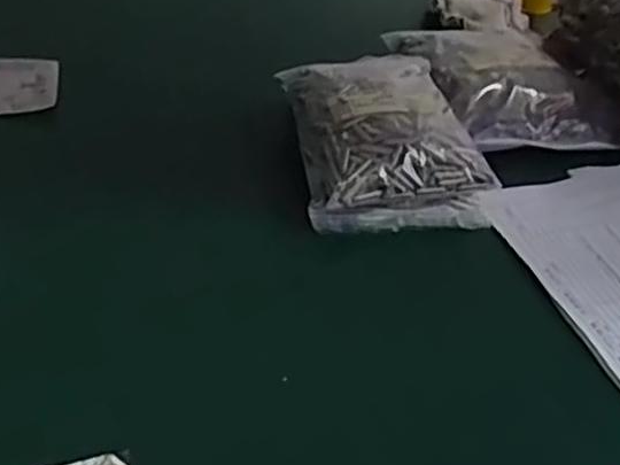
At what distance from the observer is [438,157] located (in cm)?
57.1

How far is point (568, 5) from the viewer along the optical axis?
0.787 metres

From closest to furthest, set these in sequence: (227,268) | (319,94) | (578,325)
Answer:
(578,325) < (319,94) < (227,268)

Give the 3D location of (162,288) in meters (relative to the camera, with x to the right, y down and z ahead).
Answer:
(-0.138, 0.052, 0.706)

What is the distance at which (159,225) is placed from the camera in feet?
2.312

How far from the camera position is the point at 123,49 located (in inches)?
27.36

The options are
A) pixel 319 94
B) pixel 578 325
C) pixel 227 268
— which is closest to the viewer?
pixel 578 325

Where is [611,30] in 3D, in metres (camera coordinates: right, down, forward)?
(0.293, -0.196, 0.723)

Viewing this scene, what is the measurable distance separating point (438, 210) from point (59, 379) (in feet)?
1.288

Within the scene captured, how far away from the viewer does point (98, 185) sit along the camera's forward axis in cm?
71.8

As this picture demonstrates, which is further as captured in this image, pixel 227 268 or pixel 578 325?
pixel 227 268

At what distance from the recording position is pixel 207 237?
689 mm

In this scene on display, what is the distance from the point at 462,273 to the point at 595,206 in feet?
0.448

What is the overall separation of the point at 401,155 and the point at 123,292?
0.308 metres

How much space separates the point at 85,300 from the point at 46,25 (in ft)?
0.858

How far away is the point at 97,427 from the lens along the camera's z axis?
0.711 m

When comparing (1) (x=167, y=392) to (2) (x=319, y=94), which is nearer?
(2) (x=319, y=94)

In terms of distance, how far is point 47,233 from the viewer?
0.721m

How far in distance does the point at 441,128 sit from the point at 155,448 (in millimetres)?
394

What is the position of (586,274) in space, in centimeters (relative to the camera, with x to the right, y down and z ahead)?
(21.1, 3.2, 57.4)

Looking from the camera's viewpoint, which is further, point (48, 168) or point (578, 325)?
point (48, 168)

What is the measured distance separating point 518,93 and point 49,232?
0.464 m

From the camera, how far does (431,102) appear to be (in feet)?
2.055
